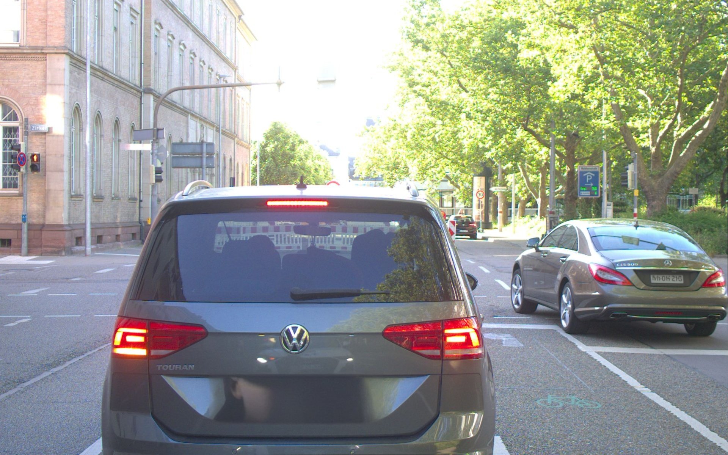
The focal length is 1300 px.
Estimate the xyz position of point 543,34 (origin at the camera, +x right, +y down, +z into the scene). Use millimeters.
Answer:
(7079, -7258, 50396)

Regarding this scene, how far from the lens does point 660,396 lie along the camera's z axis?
1089cm

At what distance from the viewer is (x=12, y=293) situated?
2267cm

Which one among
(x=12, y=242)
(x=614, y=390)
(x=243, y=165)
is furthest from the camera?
(x=243, y=165)

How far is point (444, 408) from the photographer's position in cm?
536

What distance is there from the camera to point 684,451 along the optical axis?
27.5ft

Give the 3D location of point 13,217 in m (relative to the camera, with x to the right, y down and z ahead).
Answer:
(-10.19, -0.15, 38.04)

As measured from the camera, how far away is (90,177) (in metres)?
40.4

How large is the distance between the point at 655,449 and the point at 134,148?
114 ft

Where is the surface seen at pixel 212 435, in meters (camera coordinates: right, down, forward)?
(-0.61, 0.87, 5.33)

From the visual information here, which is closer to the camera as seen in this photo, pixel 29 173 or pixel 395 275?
pixel 395 275

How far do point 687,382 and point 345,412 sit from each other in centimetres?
740

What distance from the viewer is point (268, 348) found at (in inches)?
209

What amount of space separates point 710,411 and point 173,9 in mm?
45072

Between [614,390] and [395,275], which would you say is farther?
[614,390]

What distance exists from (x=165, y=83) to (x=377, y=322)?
46663 millimetres

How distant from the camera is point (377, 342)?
5325 millimetres

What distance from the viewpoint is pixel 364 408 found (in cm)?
530

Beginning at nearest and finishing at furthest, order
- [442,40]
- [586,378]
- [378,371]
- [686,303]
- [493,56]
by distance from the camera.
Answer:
1. [378,371]
2. [586,378]
3. [686,303]
4. [493,56]
5. [442,40]

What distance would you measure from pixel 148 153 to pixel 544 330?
116 ft

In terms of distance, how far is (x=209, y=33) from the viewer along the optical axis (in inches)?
2498

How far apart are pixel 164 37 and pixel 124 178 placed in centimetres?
783

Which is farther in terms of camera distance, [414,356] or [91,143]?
[91,143]
